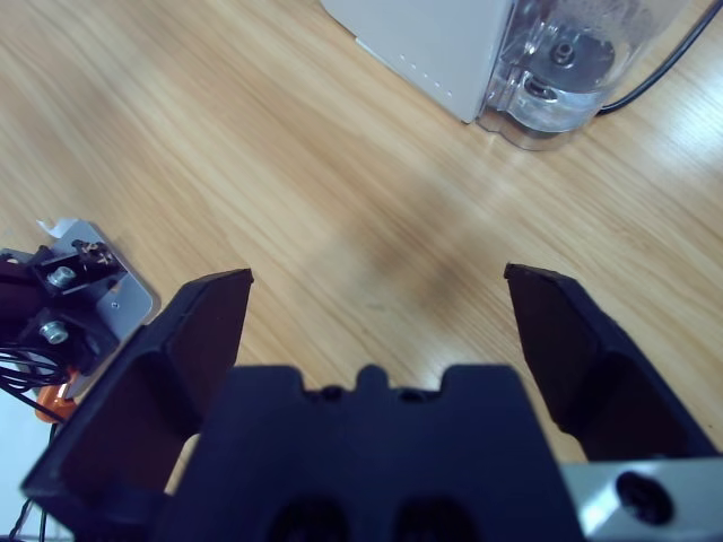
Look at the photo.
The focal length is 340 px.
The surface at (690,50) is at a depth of 25 centimetres.
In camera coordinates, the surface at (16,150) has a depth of 31 centimetres.
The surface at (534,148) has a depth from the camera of 25 centimetres.
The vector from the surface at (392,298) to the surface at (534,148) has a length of 15 centimetres.
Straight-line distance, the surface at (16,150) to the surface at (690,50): 59 centimetres.
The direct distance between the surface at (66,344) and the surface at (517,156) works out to 36 centimetres.
